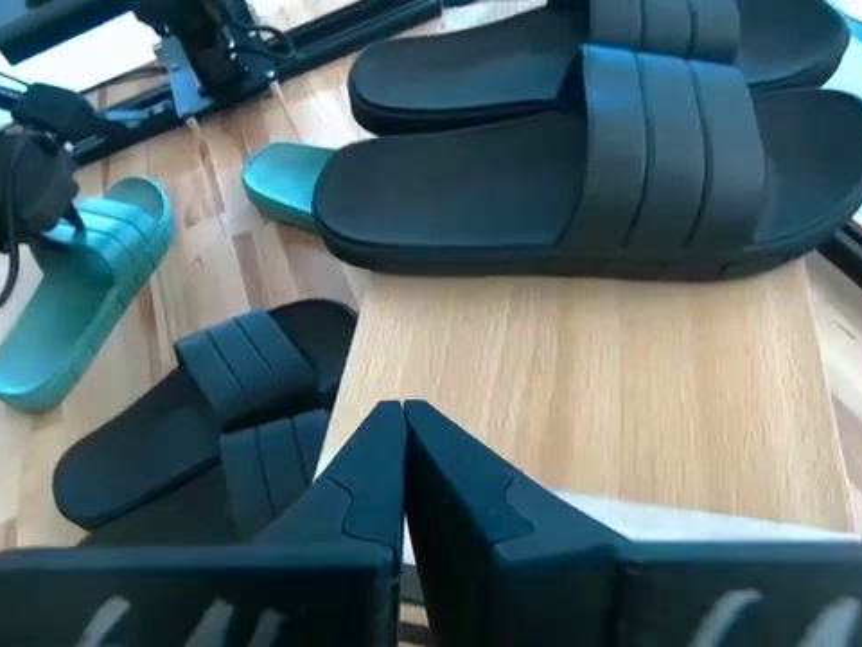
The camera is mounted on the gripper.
Prompt: How should I move — left/right, up/down — so the gripper aims at the black slide at x=683, y=178 in cm? Leave out the unit. Count right and down as positive.
Response: (+11.7, -3.1)

Prompt: Is the black slide at x=683, y=178 beyond where the jaws end up after a 20 cm advance along their pointing direction? Answer yes or no.
Response: no

